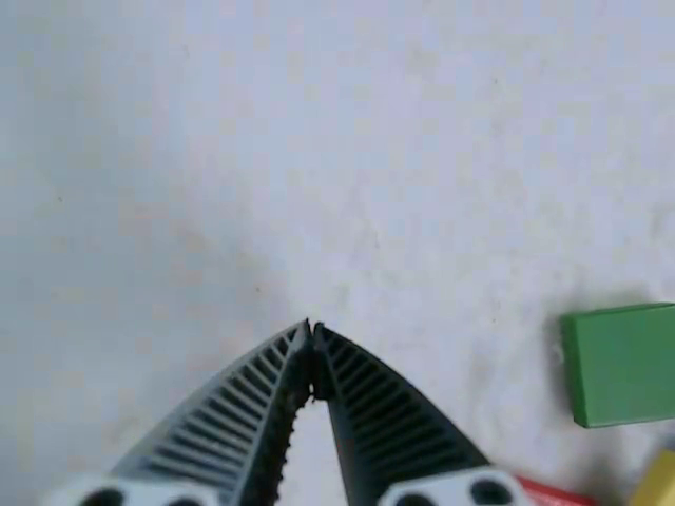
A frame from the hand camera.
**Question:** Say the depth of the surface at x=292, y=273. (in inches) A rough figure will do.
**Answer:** 6 inches

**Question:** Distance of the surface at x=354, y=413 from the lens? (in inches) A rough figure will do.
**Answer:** 4 inches

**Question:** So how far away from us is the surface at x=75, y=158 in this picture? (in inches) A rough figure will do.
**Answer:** 6 inches

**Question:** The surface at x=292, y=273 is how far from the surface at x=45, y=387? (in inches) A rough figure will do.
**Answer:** 3 inches

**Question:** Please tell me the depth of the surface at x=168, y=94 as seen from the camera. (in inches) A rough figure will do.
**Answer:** 6 inches

